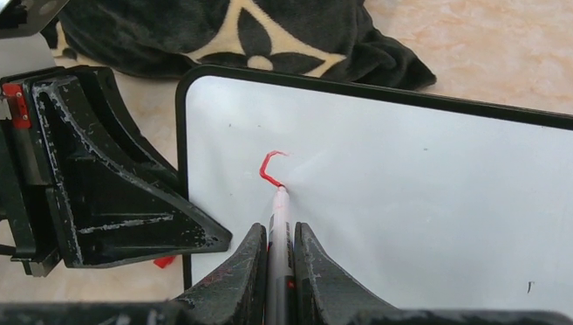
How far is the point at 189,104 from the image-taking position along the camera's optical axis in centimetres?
19.4

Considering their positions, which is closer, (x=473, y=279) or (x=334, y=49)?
(x=473, y=279)

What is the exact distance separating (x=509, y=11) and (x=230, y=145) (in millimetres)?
438

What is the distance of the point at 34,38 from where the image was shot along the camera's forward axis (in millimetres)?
193

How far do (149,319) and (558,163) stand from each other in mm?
174

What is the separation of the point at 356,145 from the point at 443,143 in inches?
1.51

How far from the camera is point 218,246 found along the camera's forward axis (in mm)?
219

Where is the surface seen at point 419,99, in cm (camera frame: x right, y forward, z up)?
(5.8, 16.3, 2.7)

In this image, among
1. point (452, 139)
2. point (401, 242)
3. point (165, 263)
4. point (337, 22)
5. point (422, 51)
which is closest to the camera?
point (452, 139)

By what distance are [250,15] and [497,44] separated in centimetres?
28.9

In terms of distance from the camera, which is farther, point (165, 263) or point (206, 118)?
point (165, 263)

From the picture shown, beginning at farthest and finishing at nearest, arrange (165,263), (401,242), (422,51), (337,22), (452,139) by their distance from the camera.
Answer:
(422,51) → (337,22) → (165,263) → (401,242) → (452,139)

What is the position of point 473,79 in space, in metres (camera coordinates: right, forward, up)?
(0.205, 0.412, 0.091)

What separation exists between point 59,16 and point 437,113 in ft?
1.411

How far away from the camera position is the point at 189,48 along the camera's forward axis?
372 mm

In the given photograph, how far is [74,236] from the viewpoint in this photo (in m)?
0.196

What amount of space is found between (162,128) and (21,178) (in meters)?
0.245

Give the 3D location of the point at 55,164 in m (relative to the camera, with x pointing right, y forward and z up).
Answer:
(-0.111, 0.183, -0.001)

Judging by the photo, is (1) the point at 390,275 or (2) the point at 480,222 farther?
(1) the point at 390,275

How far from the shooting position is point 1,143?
17.2cm

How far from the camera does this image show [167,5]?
1.133 ft

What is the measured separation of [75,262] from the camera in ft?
0.659

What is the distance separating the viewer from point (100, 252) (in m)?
0.207
